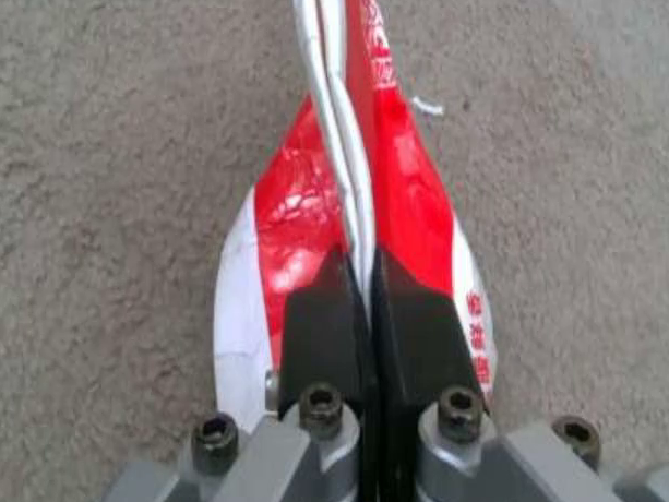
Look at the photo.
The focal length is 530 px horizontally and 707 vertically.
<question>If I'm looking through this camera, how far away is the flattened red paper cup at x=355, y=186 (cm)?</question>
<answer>Approximately 13.0 cm.</answer>
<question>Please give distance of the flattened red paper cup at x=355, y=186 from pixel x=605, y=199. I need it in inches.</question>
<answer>Approximately 5.0 in.</answer>
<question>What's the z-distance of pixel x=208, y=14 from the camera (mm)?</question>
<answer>Approximately 173 mm.</answer>
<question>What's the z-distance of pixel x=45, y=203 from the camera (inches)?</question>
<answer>Approximately 5.6 in.</answer>
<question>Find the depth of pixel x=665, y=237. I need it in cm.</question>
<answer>Approximately 21.4 cm.</answer>
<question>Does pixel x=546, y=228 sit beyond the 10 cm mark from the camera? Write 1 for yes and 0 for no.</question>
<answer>1</answer>
